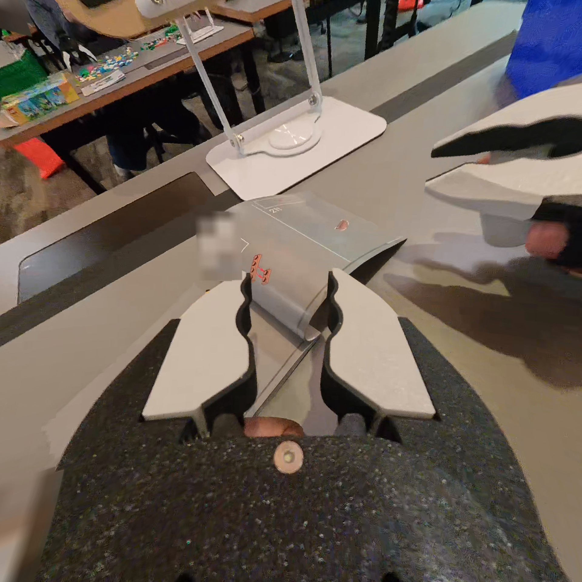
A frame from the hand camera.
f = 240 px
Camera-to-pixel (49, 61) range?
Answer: 2.66m
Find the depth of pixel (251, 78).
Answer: 1.58m
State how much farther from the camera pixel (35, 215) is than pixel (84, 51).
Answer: 0.70m
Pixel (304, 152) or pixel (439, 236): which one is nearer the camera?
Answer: pixel (439, 236)
